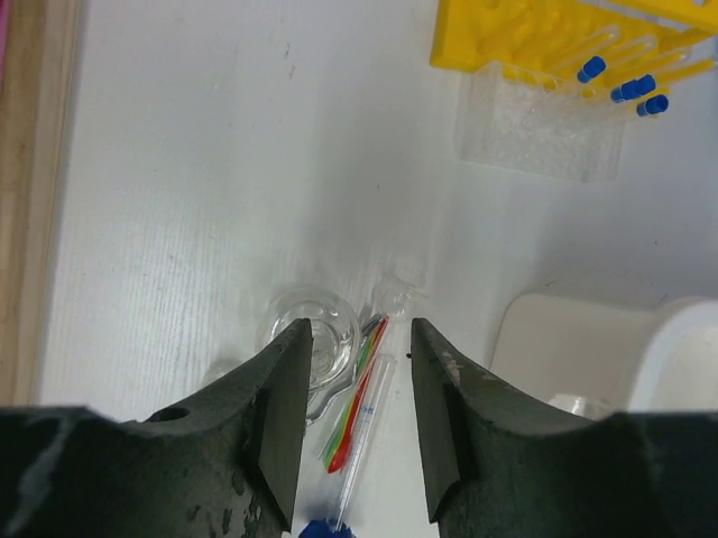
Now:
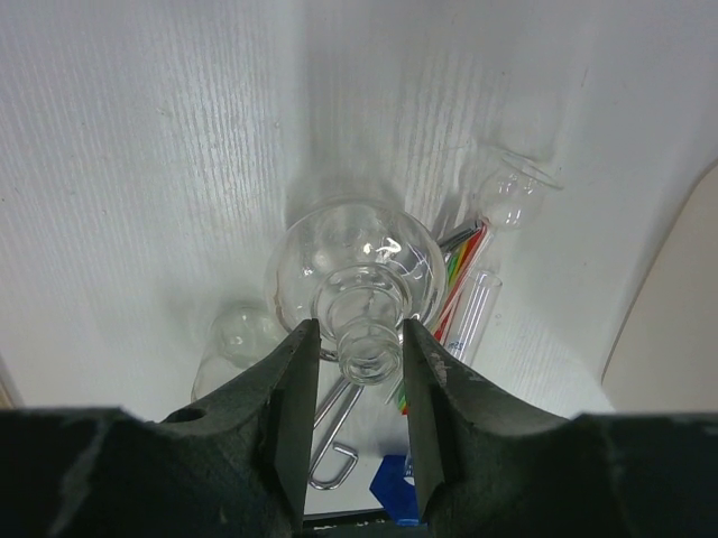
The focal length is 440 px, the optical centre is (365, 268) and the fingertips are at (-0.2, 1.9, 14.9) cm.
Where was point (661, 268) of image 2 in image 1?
[496, 361]
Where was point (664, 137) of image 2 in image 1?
[484, 281]
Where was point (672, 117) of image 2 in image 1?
[486, 270]
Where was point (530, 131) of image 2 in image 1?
[410, 270]
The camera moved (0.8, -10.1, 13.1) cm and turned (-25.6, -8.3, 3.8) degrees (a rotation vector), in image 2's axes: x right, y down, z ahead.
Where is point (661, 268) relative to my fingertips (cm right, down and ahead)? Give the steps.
Match in image 1: (496, 361)
Lens distortion: small
Corrected for the turn = (496, 361) rotated by (25.6, 8.3, -3.8) degrees = (571, 148)
Shift in y = 148 - 268 = -120 px
Pixels from centre = 148 - 268 = -120 px
Depth = (focal length * move down - pixels from centre * move ahead) / shift = (440 * (-10.1) - (-120) * 13.1) / (-120) = (-4444 - (-1572)) / (-120) = -2872 / (-120) = 23.9 cm
Right of the camera ≈ 16.3 cm
Down from the camera ≈ 0.0 cm
From the fingertips = (right, down, depth) - fingertips = (16.3, 0.0, 23.9) - (-0.2, 1.9, 14.9) = (16.5, -1.9, 9.0) cm
Is that point where the fingertips would close? no
